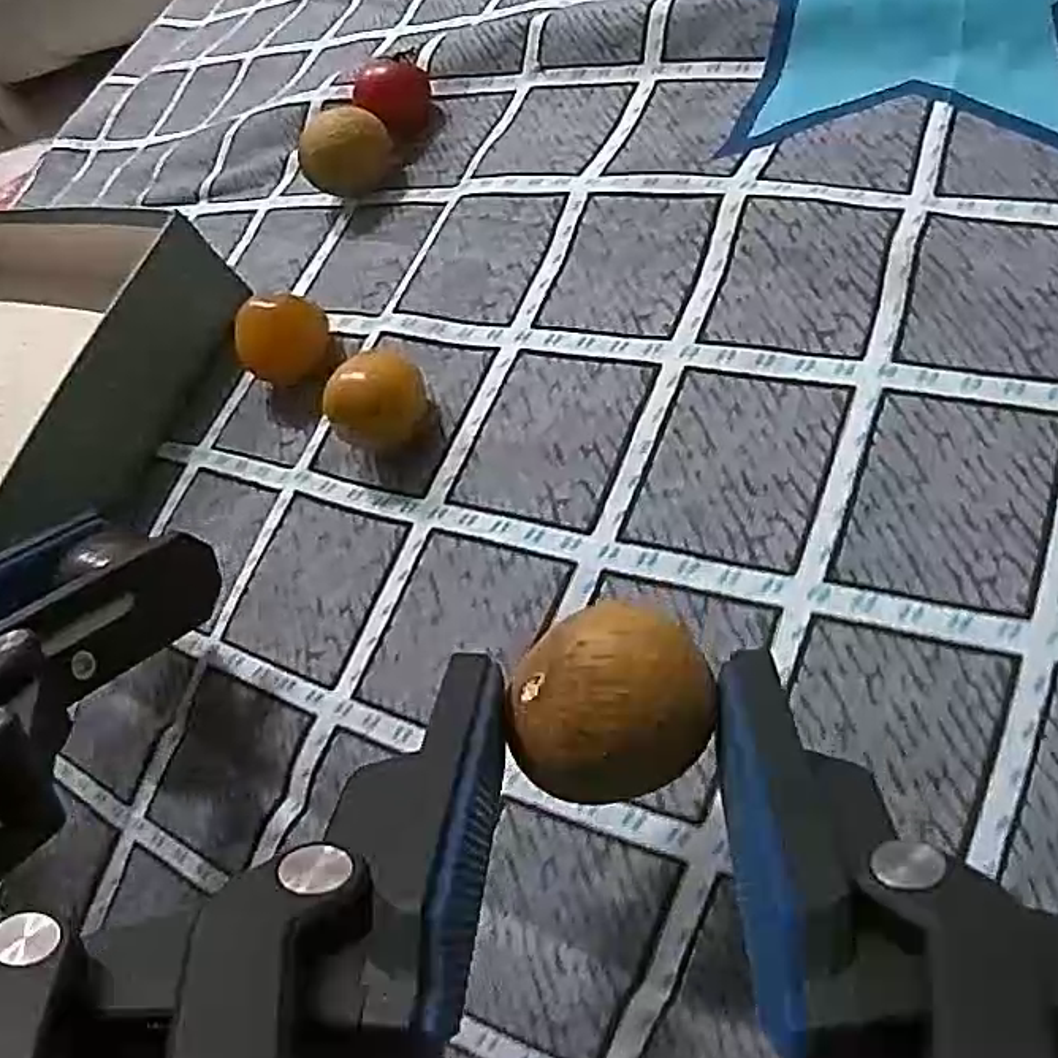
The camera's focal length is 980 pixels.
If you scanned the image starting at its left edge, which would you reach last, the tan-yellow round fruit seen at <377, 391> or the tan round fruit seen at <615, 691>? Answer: the tan round fruit
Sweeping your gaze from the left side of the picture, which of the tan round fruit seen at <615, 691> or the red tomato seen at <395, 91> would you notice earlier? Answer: the red tomato
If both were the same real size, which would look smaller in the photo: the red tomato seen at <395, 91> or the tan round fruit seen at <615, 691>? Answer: the red tomato
